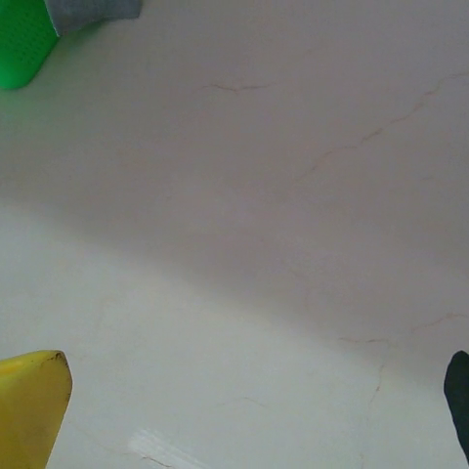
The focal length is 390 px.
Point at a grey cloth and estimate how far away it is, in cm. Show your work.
Location: (70, 15)
Edges: (51, 18), (134, 18)
Apparent size = 134 − 51 = 83 px
Real size ≈ 9.5 cm
Distance = focal length × real size / apparent size = 390 × 9.5 / 83 = 44.6 cm
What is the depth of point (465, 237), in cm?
29.6
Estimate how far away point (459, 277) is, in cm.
28.9
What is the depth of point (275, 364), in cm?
30.7
